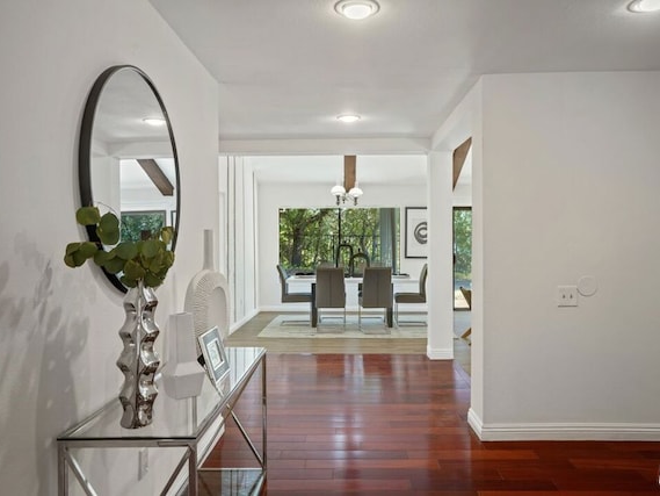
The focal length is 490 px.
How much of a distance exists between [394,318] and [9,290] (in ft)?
22.7

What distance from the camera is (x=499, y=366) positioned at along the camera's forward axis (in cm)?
300

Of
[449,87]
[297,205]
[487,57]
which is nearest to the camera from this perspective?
[487,57]

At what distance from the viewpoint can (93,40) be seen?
1.66 metres

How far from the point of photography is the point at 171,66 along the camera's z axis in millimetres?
2358

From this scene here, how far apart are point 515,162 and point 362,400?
2.10m

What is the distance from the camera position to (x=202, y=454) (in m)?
2.64

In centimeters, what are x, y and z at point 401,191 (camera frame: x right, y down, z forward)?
(134, -105, 901)

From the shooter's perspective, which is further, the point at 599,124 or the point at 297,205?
the point at 297,205

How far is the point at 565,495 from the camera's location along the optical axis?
7.59 feet

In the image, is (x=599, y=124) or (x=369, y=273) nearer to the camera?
(x=599, y=124)

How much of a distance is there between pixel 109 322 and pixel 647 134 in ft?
10.2

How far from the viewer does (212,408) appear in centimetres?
158

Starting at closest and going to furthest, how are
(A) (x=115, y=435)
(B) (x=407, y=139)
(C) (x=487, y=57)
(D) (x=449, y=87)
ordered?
(A) (x=115, y=435) < (C) (x=487, y=57) < (D) (x=449, y=87) < (B) (x=407, y=139)

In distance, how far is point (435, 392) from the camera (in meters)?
3.98

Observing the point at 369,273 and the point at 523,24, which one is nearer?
the point at 523,24

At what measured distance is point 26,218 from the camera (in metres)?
1.30

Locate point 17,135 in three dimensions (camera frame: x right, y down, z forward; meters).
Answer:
(-0.79, -0.29, 1.27)

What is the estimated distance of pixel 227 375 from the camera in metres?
2.00

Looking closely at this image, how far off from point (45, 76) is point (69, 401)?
94 centimetres

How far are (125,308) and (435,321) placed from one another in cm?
400

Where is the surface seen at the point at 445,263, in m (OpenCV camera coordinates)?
(1.20, 0.16, 5.00)

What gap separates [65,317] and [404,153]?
408 cm
